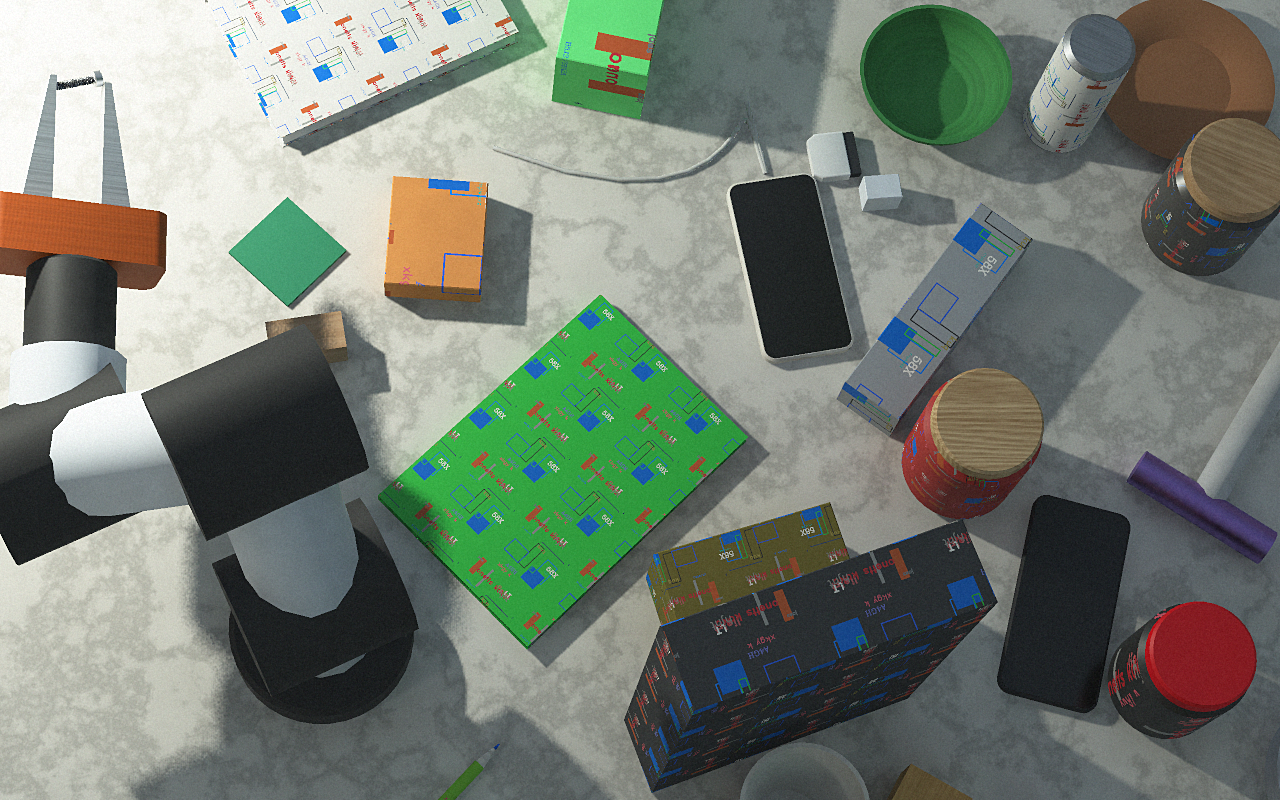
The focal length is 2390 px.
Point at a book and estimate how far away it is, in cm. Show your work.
Pixel: (562, 470)
Edge pixels: (452, 572), (671, 364)
Span in the image = sqrt((671 - 452)^2 + (572 - 364)^2) = 302 px
Physical span: about 22.2 cm
Depth = focal length * physical span / span in the image = 2390 * 22.2 / 302 = 175.7 cm
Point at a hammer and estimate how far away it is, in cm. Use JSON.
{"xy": [1221, 473], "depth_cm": 172.8}
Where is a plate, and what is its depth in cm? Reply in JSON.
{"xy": [1189, 74], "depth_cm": 185.3}
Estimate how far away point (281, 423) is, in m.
1.37
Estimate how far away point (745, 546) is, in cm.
163.6
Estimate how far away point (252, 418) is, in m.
1.37
